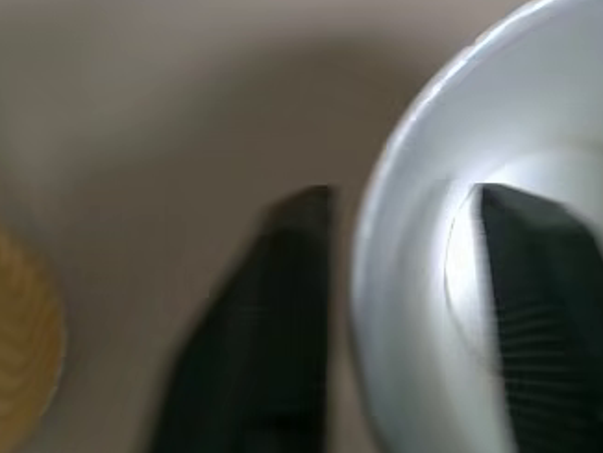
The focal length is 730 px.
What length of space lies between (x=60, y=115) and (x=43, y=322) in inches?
1.97

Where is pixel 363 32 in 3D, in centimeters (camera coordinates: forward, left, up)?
(17.1, -1.5, 4.6)

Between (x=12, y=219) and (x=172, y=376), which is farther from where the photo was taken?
(x=12, y=219)

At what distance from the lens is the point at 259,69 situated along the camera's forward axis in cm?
17.0

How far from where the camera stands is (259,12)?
0.564 ft

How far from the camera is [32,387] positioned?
14.2 cm

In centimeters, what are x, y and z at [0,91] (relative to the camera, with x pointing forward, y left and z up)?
(17.2, 7.1, 3.2)

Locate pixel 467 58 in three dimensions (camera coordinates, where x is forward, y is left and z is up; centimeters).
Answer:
(8.9, -2.1, 2.1)

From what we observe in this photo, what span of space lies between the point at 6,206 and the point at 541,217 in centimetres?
12.8

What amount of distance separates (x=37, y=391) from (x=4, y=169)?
5.4cm

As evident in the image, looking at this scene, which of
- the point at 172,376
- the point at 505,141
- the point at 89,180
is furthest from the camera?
the point at 89,180

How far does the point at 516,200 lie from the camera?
8.8cm

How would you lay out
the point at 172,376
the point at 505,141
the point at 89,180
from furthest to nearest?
the point at 89,180
the point at 505,141
the point at 172,376

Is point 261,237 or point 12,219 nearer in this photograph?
point 261,237

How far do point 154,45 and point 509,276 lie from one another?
116 millimetres

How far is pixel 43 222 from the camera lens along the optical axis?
0.552ft

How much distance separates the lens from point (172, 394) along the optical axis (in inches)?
2.79

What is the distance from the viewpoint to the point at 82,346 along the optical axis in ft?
0.536

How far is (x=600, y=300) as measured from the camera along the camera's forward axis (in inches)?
2.80

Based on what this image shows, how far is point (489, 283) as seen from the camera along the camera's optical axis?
8.9 centimetres

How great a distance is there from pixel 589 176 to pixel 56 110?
4.66 inches
